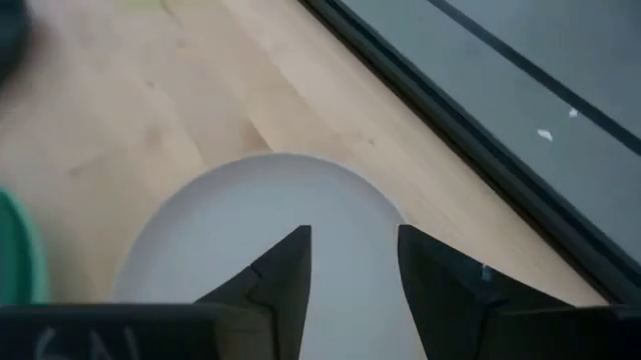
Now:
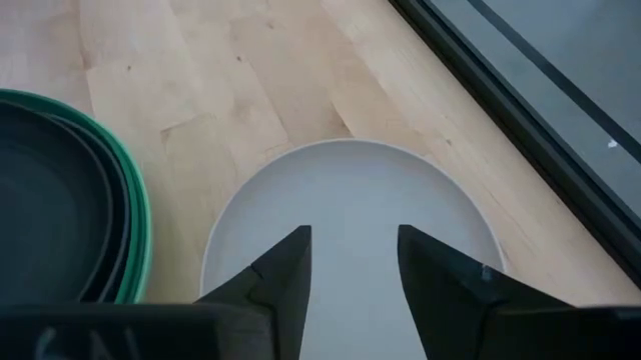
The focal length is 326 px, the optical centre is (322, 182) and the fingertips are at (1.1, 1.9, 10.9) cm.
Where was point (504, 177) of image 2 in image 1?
[430, 171]
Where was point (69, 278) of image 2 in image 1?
out of view
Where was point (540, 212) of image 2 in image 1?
[469, 203]
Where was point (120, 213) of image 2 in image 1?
out of view
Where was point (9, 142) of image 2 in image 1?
out of view
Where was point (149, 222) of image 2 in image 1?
[41, 269]
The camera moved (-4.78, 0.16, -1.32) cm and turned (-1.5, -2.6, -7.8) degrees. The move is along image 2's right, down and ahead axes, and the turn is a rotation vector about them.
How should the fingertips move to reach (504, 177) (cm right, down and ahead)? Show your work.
In image 1: (430, 171)
Lens distortion: small
With the camera's turn undone = (430, 171) rotated by (1.5, 2.6, 7.8) degrees = (448, 178)
Parallax in x = 448 - 504 = -56 px
Pixels from centre = 448 - 322 = 126 px
Depth = (focal length * move right - pixels from centre * move ahead) / parallax = (326 * (-4.78) - 126 * (-1.32)) / (-56) = (-1558.28 - (-166.32)) / (-56) = -1391.96 / (-56) = 24.9 cm
Right of the camera = (x - centre x) * depth / focal length = (504 - 322) * 24.9 / 326 = 13.9 cm
Down from the camera = (y - centre y) * depth / focal length = (177 - 182) * 24.9 / 326 = -0.4 cm
Offset = (right, down, depth) - fingertips = (13.9, -0.4, 24.9) - (1.1, 1.9, 10.9) = (12.8, -2.3, 14.0) cm
Between the fingers? no
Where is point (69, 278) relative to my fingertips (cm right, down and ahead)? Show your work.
In image 1: out of view, so can't triangulate
Depth ≈ 17.3 cm
Right of the camera ≈ -13.6 cm
Down from the camera ≈ 5.2 cm
Offset = (right, down, depth) - fingertips = (-13.6, 5.2, 17.3) - (1.1, 1.9, 10.9) = (-14.7, 3.3, 6.4) cm
Between the fingers? no
